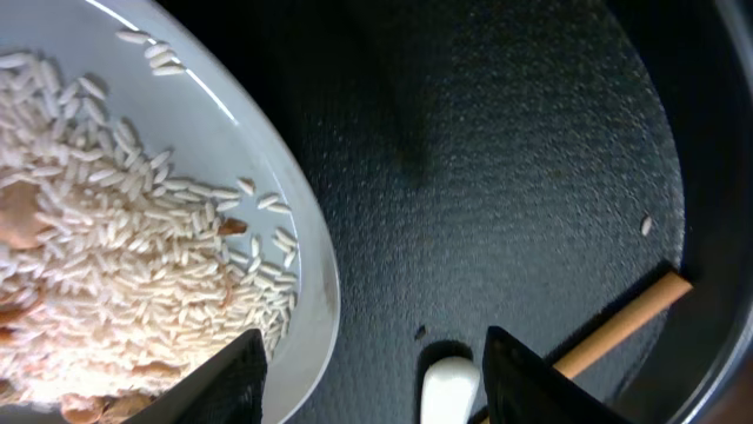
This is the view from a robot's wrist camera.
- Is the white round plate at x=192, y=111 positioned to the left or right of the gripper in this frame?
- Should be left.
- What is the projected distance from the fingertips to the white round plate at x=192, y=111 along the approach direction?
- I'd say 2.2 cm.
